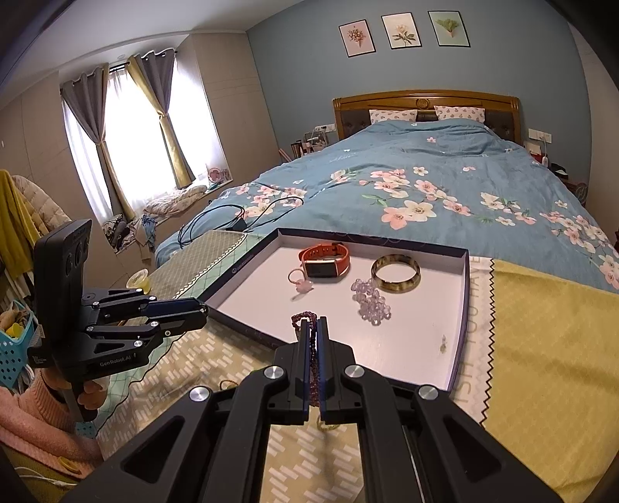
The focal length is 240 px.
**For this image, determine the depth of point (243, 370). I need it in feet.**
0.7

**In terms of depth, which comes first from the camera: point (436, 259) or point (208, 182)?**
point (436, 259)

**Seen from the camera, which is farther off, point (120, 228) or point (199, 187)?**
point (199, 187)

